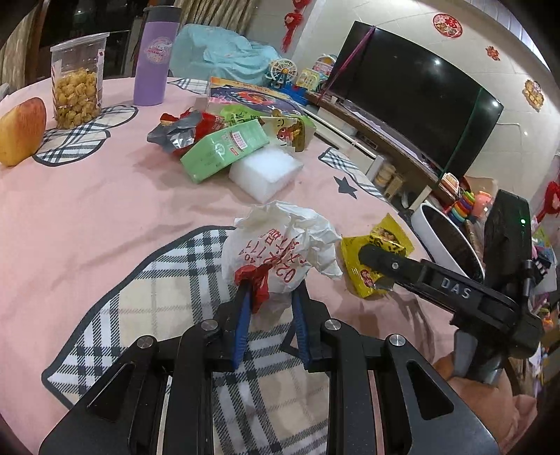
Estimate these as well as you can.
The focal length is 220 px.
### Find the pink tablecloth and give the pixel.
(x=87, y=217)

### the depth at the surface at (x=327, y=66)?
roughly 137.5 cm

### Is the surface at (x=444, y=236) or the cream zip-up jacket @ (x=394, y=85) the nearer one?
I can't answer that: there isn't a cream zip-up jacket in the photo.

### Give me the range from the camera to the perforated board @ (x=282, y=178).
I don't see a perforated board.

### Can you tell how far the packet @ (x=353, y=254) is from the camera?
roughly 17.6 cm

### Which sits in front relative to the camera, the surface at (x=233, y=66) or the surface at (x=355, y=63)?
the surface at (x=355, y=63)

